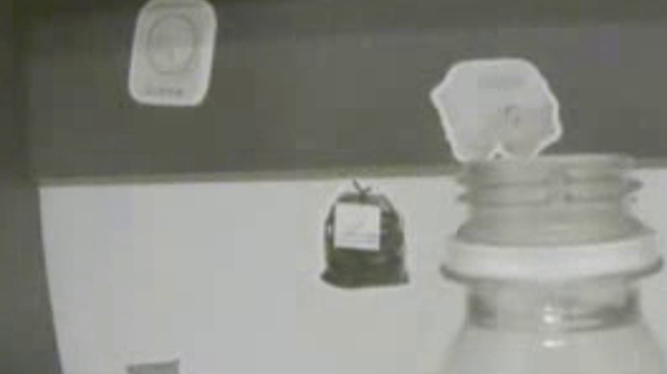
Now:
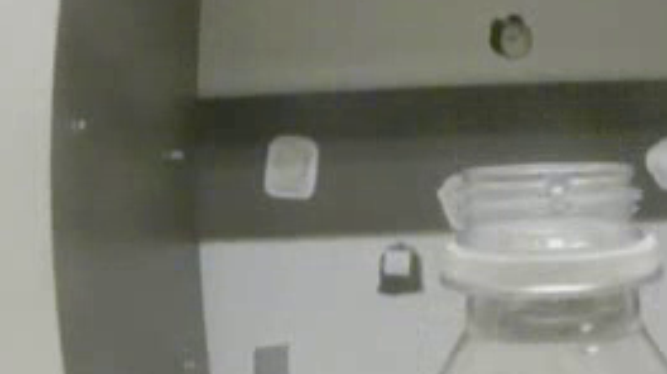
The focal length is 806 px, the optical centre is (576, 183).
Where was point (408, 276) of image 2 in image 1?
[376, 253]
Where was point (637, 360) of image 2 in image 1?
moved
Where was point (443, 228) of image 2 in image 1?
[442, 167]
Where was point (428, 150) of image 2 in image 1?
[425, 12]
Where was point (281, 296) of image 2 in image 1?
[167, 280]
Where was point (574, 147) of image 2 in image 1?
out of view
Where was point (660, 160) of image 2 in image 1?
out of view
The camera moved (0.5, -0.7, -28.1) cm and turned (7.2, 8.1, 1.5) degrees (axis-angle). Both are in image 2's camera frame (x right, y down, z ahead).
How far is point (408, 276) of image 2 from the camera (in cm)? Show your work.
In image 1: (376, 253)
Lens distortion: too large to triangulate
Depth: about 55.4 cm
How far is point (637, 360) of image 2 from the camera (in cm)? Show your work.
In image 1: it moved, so can't triangulate
Depth: about 10.8 cm
